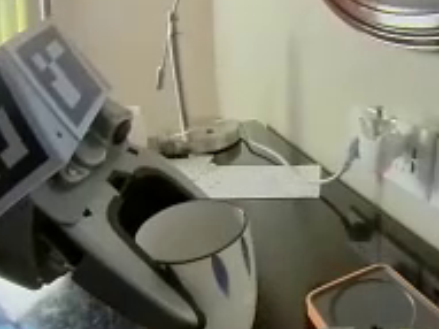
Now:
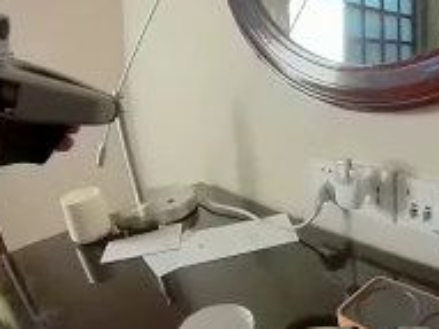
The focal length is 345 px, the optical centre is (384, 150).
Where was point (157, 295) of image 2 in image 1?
hidden
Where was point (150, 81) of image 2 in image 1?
[229, 14]
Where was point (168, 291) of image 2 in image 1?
hidden
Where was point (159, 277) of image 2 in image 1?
hidden
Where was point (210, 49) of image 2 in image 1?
out of view
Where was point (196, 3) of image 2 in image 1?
out of view
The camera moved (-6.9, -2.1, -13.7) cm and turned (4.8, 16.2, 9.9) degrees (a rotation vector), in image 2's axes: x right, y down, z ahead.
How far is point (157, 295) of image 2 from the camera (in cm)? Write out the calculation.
In image 1: hidden, so can't triangulate
Depth ≈ 44.2 cm
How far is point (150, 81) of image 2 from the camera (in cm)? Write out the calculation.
In image 1: (229, 14)
Lens distortion: too large to triangulate
Depth ≈ 101.6 cm
